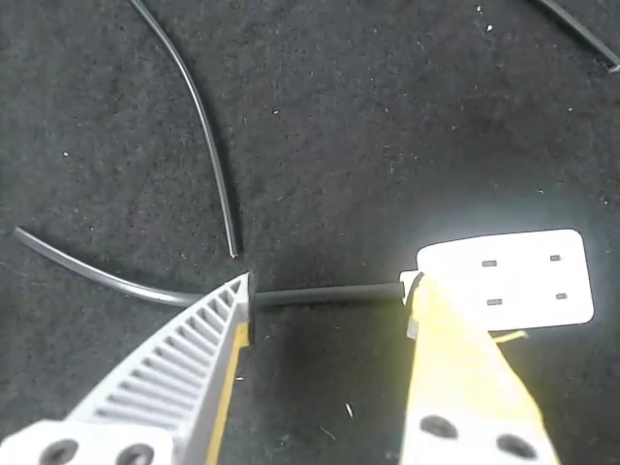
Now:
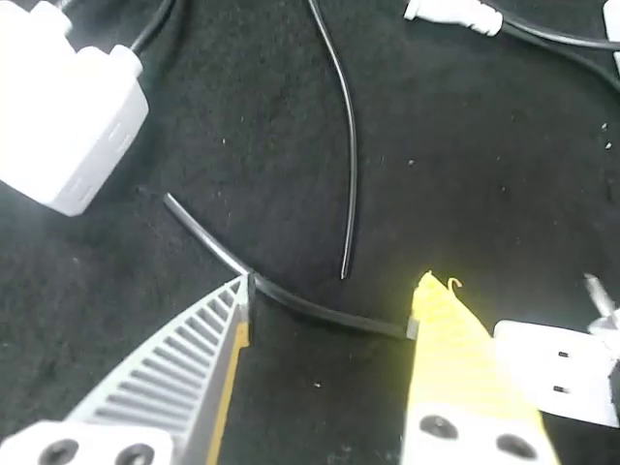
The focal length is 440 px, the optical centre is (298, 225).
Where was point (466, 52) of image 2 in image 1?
out of view
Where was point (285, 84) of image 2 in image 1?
[116, 75]
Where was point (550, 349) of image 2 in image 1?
[475, 260]
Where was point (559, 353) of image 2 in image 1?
[483, 263]
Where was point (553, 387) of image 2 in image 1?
[488, 302]
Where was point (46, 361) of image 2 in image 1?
out of view
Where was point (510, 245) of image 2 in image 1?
[409, 167]
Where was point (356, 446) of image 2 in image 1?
[299, 432]
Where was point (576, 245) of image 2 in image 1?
[483, 144]
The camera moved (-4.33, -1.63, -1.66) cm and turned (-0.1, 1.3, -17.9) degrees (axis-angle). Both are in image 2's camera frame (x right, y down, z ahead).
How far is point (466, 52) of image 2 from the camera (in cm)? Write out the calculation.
In image 1: out of view, so can't triangulate
Estimated depth ≈ 18.5 cm
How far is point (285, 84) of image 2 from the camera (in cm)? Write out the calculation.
In image 1: (116, 75)
Lens distortion: small
With the camera's turn undone = (116, 75) rotated by (0.1, -1.3, 17.9) degrees = (160, 22)
Shift in x = 160 − 285 = -125 px
Pixels from centre = 160 − 298 = -138 px
Depth = (focal length × move right − pixels from centre × move ahead) / shift = (440 × (-4.33) − (-138) × (-1.66)) / (-125) = (-1905.2 − 229.08) / (-125) = -2134.28 / (-125) = 17.1 cm
